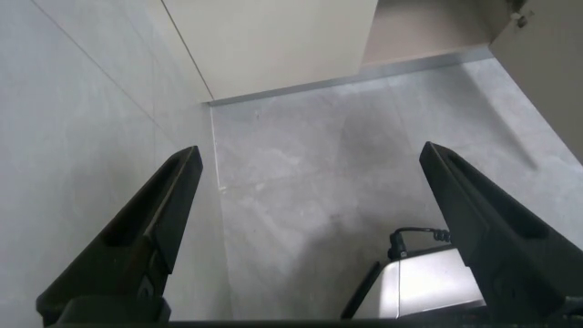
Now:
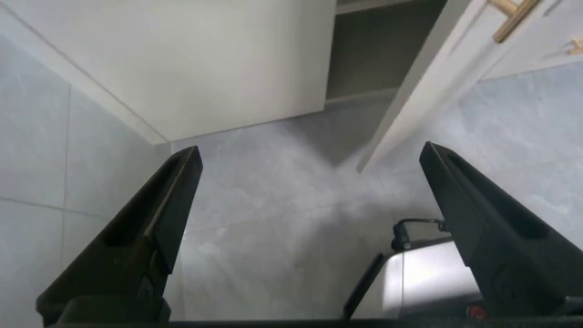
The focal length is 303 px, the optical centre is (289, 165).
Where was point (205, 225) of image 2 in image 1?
[244, 181]
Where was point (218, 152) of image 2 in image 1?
[255, 116]
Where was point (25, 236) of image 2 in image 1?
[135, 130]
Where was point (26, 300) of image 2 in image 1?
[139, 181]
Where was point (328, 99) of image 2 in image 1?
[364, 63]
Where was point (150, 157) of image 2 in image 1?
[200, 111]
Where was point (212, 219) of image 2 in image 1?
[251, 175]
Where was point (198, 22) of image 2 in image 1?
out of view
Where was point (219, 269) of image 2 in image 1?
[259, 220]
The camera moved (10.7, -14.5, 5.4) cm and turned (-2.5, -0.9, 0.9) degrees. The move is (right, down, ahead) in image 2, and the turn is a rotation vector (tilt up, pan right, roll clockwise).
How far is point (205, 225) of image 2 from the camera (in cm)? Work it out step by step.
Match in image 1: (244, 181)
Lens distortion: small
With the camera's turn undone = (244, 181) rotated by (2.5, 0.9, -0.9) degrees = (249, 168)
Parallax in y = 168 - 225 = -57 px
Pixels from centre = 168 - 165 = 3 px
Depth = (focal length × move down - pixels from centre × move ahead) / parallax = (303 × (-14.5) - 3 × 5.4) / (-57) = (-4393.5 - 16.2) / (-57) = -4409.7 / (-57) = 77.4 cm
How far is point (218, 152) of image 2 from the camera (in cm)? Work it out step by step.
Match in image 1: (255, 116)
Lens distortion: small
With the camera's turn undone = (255, 116) rotated by (2.5, 0.9, -0.9) degrees = (259, 103)
Parallax in y = 103 - 152 = -49 px
Pixels from centre = 103 - 165 = -62 px
Depth = (focal length × move down - pixels from centre × move ahead) / parallax = (303 × (-14.5) - (-62) × 5.4) / (-49) = (-4393.5 - (-334.8)) / (-49) = -4058.7 / (-49) = 82.8 cm
